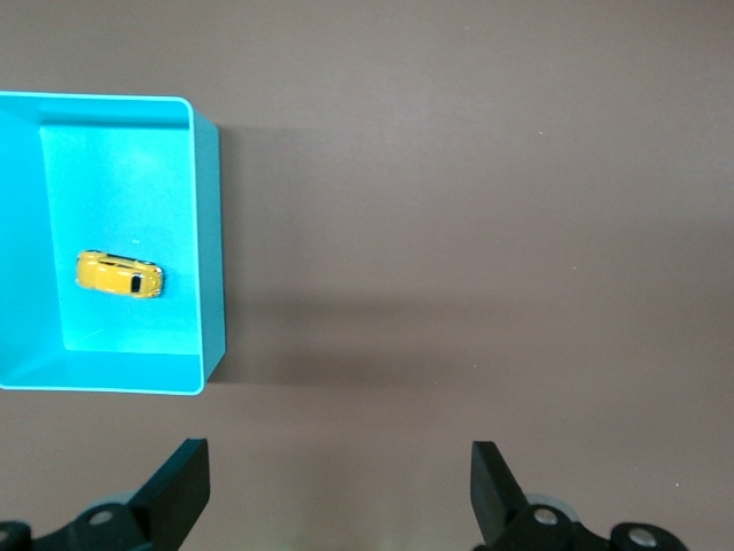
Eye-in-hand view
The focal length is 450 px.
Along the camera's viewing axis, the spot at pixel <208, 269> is 516 mm out.
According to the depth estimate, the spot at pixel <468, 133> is 547 mm from the camera.
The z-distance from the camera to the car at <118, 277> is 548 mm.
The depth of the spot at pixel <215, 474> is 637 mm.
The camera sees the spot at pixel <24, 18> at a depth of 527 mm.
